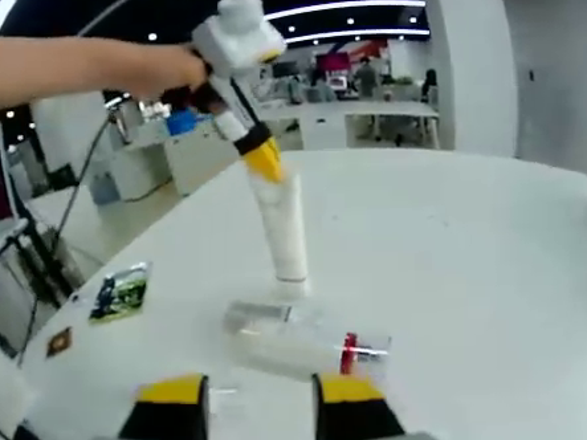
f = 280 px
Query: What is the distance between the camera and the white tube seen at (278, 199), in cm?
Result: Roughly 30.1 centimetres
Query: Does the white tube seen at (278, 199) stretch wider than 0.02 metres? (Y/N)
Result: Y
